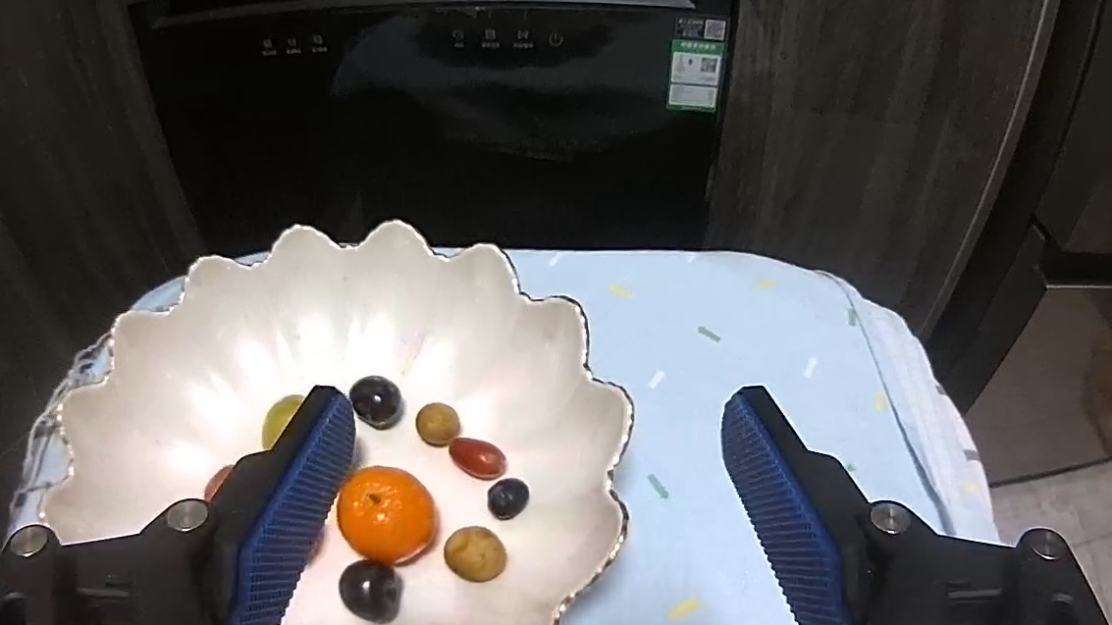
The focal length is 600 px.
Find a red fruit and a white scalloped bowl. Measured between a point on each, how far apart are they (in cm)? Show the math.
Red fruit: at (478, 456), depth ≈ 28.1 cm
White scalloped bowl: at (186, 337), depth ≈ 30.4 cm
Offset across the image ≈ 18.2 cm
Depth offset = 30.4 − 28.1 = 2.3 cm
Distance = √(offset across the image² + depth offset²) = √(18.2² + 2.3²) = 18.3 cm
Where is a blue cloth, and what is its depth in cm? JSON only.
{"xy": [726, 337], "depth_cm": 35.9}
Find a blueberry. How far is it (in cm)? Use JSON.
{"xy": [507, 498], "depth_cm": 26.1}
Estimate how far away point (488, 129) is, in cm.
54.6
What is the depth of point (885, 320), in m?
0.345
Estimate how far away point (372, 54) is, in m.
0.510
